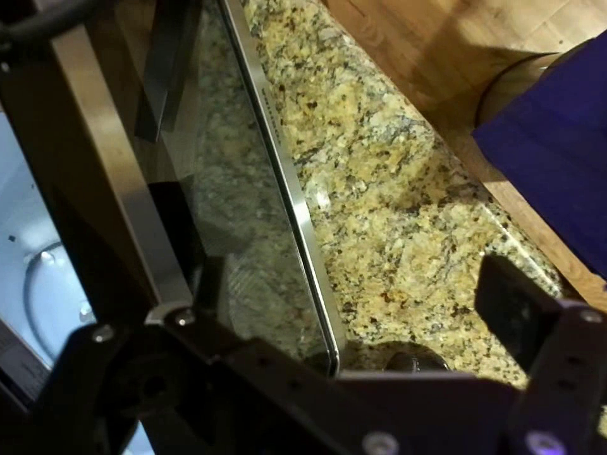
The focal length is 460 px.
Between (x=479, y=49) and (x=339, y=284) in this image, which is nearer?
(x=339, y=284)

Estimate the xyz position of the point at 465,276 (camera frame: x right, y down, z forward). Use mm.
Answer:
(150, 46, 445)

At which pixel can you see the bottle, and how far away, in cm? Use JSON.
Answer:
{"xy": [416, 361], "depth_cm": 47.0}

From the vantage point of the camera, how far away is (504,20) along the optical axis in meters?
1.137

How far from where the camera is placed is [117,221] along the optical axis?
0.166 metres

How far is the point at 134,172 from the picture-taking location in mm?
176

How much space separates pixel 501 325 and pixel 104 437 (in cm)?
11.8

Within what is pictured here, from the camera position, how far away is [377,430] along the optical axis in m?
0.073

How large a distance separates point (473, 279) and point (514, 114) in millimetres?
244

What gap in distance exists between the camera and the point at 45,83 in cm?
15.6

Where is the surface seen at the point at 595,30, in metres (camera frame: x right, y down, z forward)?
(0.660, -0.449, 1.110)

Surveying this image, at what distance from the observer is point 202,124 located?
0.271m

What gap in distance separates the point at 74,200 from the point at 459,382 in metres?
0.142

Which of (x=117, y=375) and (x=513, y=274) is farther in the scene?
(x=513, y=274)

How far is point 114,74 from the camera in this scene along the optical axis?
0.615 feet

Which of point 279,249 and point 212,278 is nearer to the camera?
point 212,278

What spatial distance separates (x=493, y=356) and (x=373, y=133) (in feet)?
0.802

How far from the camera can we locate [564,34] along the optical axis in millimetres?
1123
